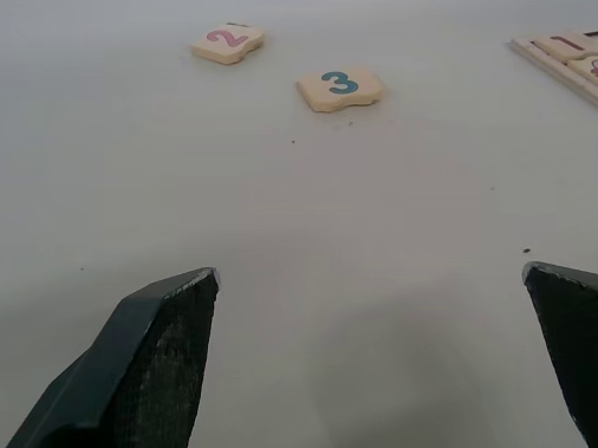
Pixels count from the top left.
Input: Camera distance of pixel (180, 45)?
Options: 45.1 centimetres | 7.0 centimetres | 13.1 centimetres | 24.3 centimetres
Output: 24.3 centimetres
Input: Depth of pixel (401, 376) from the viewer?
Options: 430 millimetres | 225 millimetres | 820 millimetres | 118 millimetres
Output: 118 millimetres
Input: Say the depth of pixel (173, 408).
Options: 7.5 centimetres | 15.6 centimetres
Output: 7.5 centimetres
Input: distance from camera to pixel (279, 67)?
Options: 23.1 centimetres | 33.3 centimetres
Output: 23.1 centimetres
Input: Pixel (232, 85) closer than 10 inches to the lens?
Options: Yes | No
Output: Yes
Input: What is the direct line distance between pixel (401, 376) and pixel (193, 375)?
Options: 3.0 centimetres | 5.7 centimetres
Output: 5.7 centimetres
